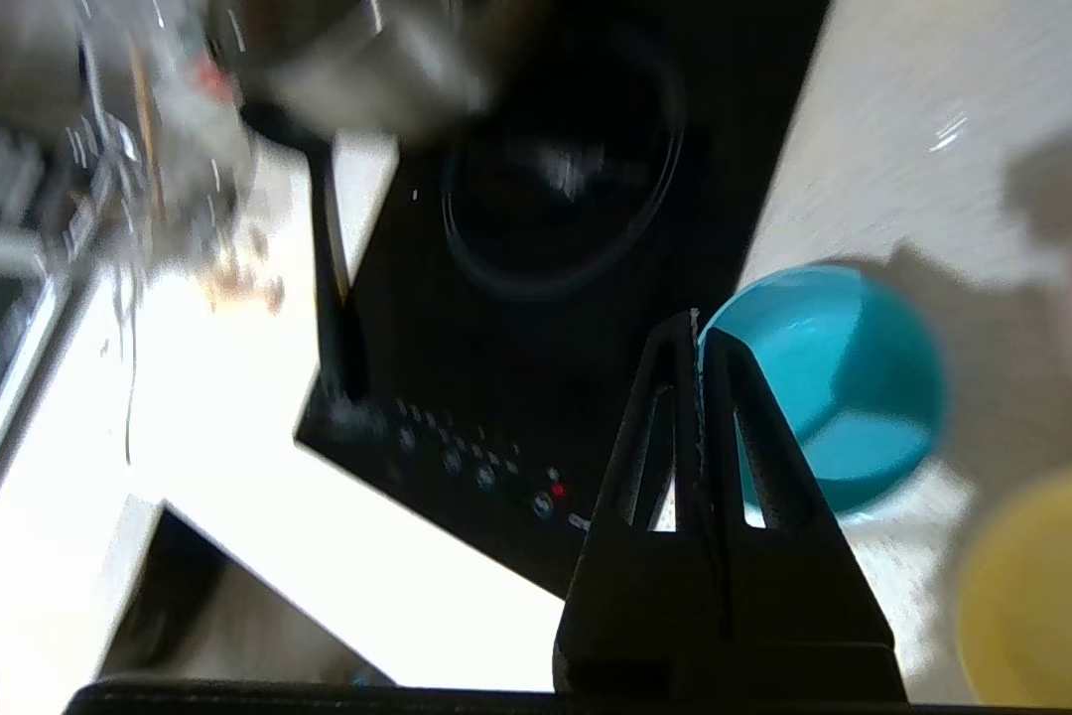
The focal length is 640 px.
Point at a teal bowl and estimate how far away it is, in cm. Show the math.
Pixel: (838, 382)
Opposite edges: (781, 271), (914, 470)
Span in the image = √((914 − 781)² + (470 − 271)²) = 239 px
True span ≈ 10.5 cm
Distance = focal length × true span ÷ span in the image = 640 × 10.5 ÷ 239 = 28.1 cm
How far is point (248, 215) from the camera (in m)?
0.578
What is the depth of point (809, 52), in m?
0.362
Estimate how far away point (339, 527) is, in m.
0.450
